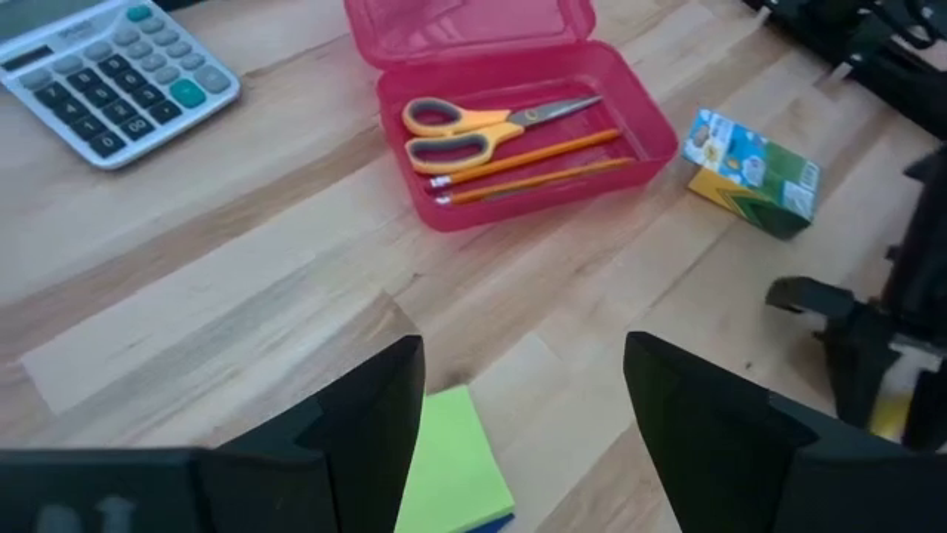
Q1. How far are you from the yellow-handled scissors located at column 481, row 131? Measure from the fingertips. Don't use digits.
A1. Thirty-one centimetres

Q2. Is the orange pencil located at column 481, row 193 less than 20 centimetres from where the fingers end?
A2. No

